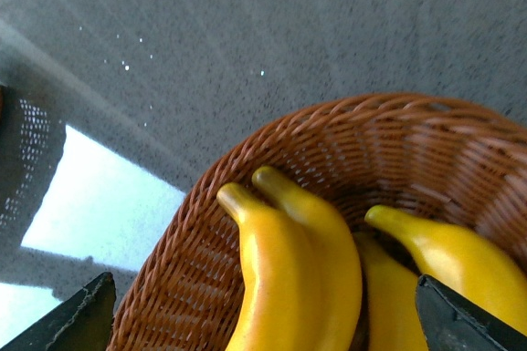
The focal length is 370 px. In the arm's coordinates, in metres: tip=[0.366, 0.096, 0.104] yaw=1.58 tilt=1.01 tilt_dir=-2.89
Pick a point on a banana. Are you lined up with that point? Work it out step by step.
Banana: at (323, 223)
Going straight down, the gripper lands at: (313, 320)
Offset right in the picture ≈ 0.007 m
Offset up in the picture ≈ 0.051 m
Picture right, in the arm's axes = (cos(yaw), sin(yaw)) = (cos(1.58), sin(1.58)) = (-0.009, 1.000)
Picture up, in the arm's axes = (-sin(yaw), cos(yaw)) = (-1.000, -0.009)
Move = offset right * picture right + offset up * picture up = 0.007 * (-0.009, 1.000) + 0.051 * (-1.000, -0.009) = (-0.051, 0.007) m
New position = tip + move = (0.366, 0.096) + (-0.051, 0.007) = (0.315, 0.103) m
Distance to move = sqrt((-0.051)^2 + 0.007^2) = 0.051 m
Lined up (within 0.02 m)? 0.051 >= 0.02, so no
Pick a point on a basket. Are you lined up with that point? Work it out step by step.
Basket: at (446, 160)
Going straight down, the gripper lands at: (313, 320)
Offset right in the picture ≈ 0.074 m
Offset up in the picture ≈ 0.081 m
Picture right, in the arm's axes = (cos(yaw), sin(yaw)) = (cos(1.58), sin(1.58)) = (-0.009, 1.000)
Picture up, in the arm's axes = (-sin(yaw), cos(yaw)) = (-1.000, -0.009)
Move = offset right * picture right + offset up * picture up = 0.074 * (-0.009, 1.000) + 0.081 * (-1.000, -0.009) = (-0.082, 0.073) m
New position = tip + move = (0.366, 0.096) + (-0.082, 0.073) = (0.284, 0.169) m
Distance to move = sqrt((-0.082)^2 + 0.073^2) = 0.110 m
Lined up (within 0.02 m)? 0.110 >= 0.02, so no
